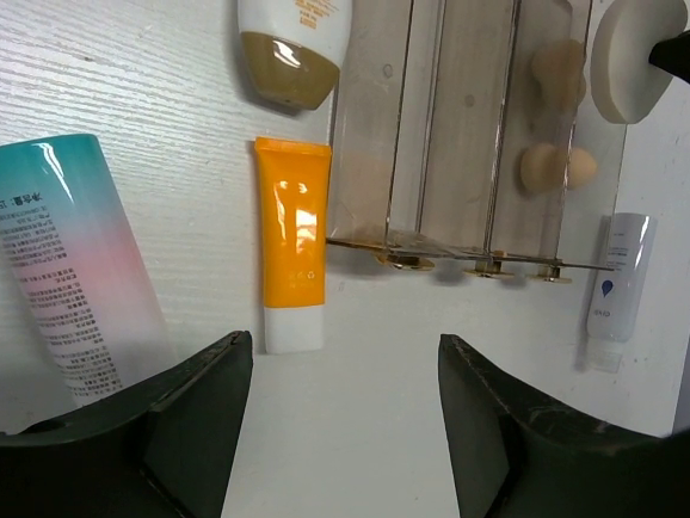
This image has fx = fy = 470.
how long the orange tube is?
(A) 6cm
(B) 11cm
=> (B)
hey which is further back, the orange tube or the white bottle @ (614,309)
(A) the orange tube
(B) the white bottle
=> (B)
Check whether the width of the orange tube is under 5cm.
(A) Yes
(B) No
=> (A)
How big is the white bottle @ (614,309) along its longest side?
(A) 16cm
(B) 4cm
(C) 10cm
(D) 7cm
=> (A)
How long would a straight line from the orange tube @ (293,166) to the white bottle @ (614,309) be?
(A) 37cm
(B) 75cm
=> (A)
